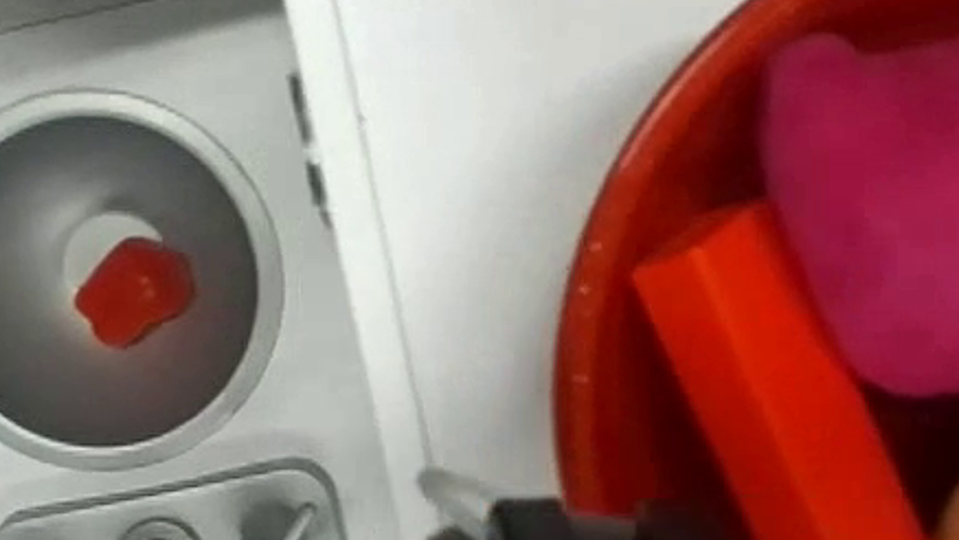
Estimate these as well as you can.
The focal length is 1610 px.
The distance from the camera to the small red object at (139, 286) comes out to 71.9 centimeters.
